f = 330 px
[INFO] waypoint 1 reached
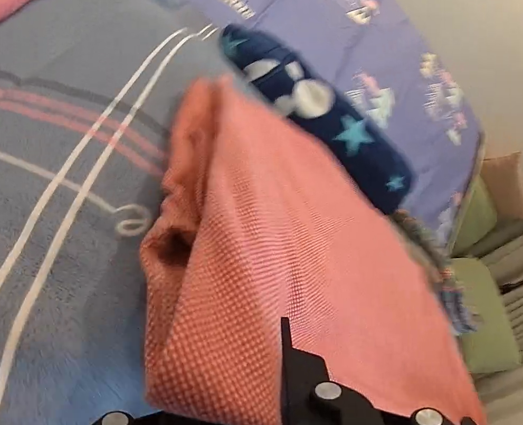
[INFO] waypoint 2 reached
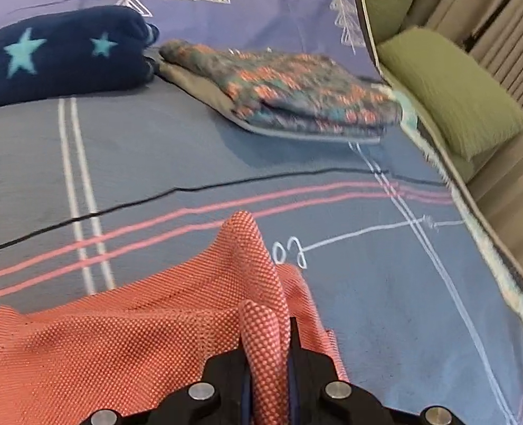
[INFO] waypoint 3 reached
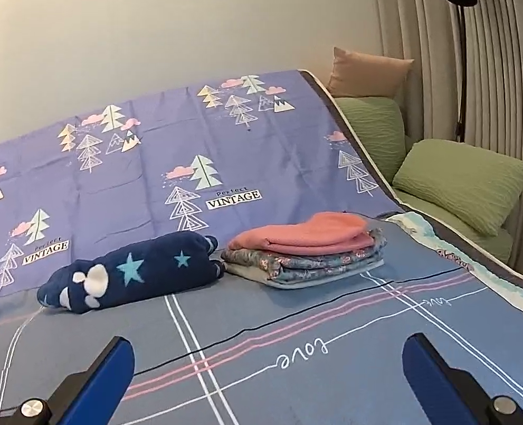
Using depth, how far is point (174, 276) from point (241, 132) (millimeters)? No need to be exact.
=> 741 millimeters
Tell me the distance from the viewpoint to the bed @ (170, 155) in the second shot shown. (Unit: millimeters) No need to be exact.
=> 259 millimeters
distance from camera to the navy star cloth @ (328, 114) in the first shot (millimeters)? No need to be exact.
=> 428 millimeters
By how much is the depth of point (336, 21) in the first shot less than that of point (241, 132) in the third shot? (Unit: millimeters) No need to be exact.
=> 338 millimeters
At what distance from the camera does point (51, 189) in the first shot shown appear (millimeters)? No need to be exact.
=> 114 millimeters
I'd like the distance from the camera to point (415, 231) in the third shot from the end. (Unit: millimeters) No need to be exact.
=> 502 millimeters
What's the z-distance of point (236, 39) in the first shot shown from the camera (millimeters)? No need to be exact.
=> 397 millimeters
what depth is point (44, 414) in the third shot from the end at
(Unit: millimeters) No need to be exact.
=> 66 millimeters
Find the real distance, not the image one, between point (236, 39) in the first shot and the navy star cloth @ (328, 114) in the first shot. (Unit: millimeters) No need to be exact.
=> 163 millimeters
